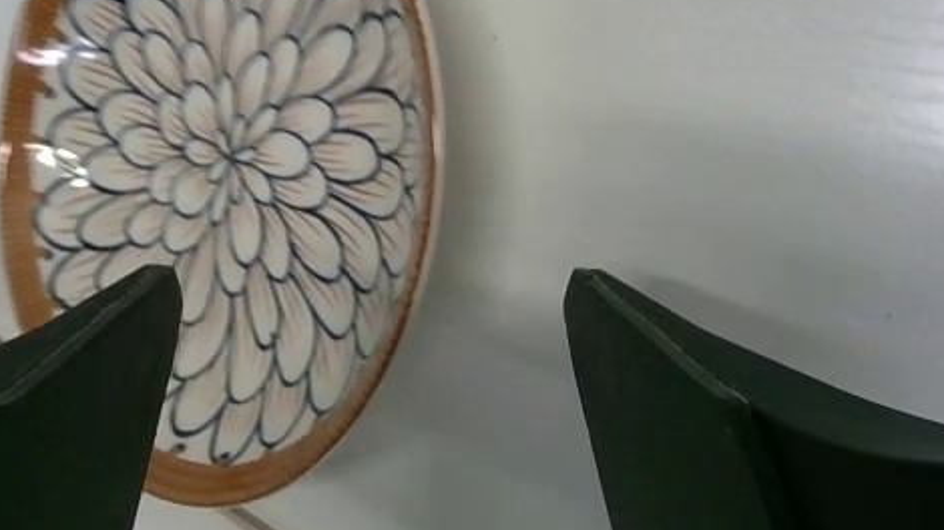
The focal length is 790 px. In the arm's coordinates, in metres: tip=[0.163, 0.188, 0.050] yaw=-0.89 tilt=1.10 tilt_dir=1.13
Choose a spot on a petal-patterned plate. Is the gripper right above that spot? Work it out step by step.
Petal-patterned plate: pixel (225, 97)
Where the gripper would land: (529, 273)
Error right in the picture ≈ -0.101 m
Error up in the picture ≈ 0.055 m
Picture right, in the arm's axes = (cos(yaw), sin(yaw)) = (cos(-0.89), sin(-0.89)) = (0.629, -0.777)
Picture up, in the arm's axes = (-sin(yaw), cos(yaw)) = (0.777, 0.629)
Move = error right × picture right + error up × picture up = -0.101 × (0.629, -0.777) + 0.055 × (0.777, 0.629) = (-0.021, 0.113) m
Target = tip + move = (0.163, 0.188) + (-0.021, 0.113) = (0.142, 0.301) m
Length of the move = √((-0.021)² + 0.113²) = 0.115 m
Lined up (within 0.02 m)? 0.115 ≥ 0.02, so no
